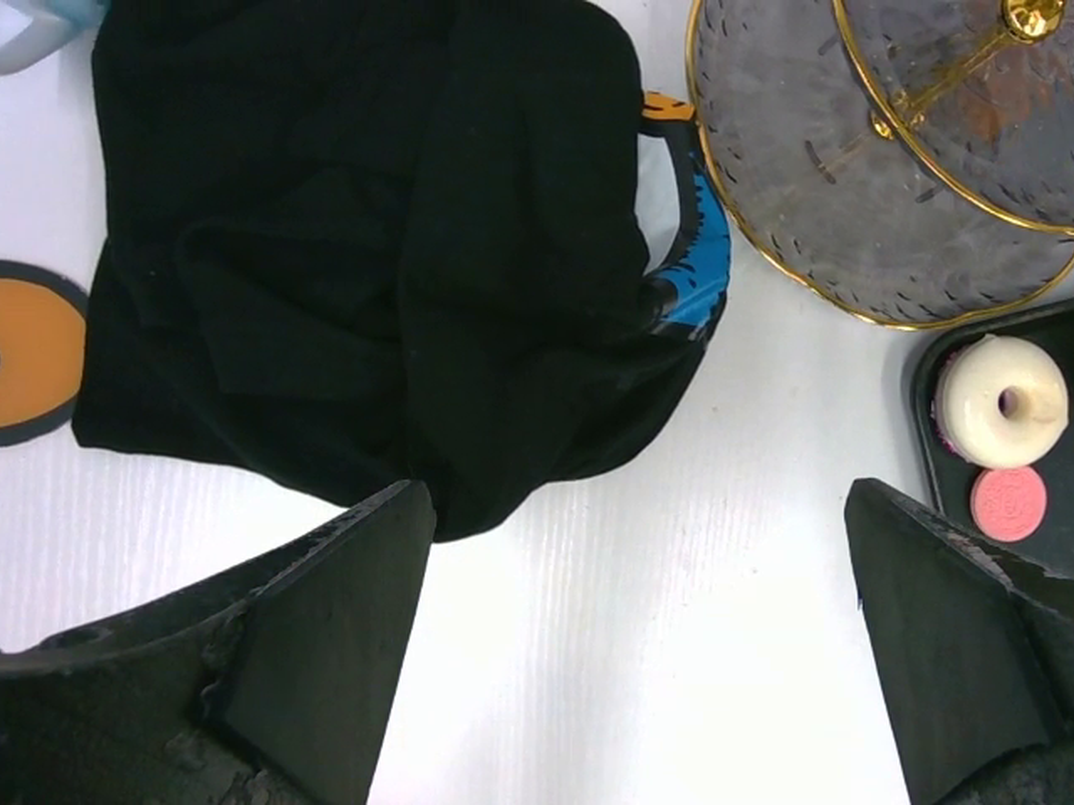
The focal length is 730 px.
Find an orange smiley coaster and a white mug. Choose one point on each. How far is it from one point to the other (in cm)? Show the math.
Orange smiley coaster: at (5, 311), depth ≈ 32.0 cm
White mug: at (26, 49), depth ≈ 29.5 cm
Gap across the image ≈ 10.9 cm
Depth gap = 32.0 − 29.5 = 2.5 cm
Distance = √(gap across the image² + depth gap²) = √(10.9² + 2.5²) = 11.2 cm
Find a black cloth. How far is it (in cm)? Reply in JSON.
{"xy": [371, 306], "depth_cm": 29.9}
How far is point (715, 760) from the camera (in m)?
0.376
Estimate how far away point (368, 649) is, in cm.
11.4
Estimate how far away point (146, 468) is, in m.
0.329
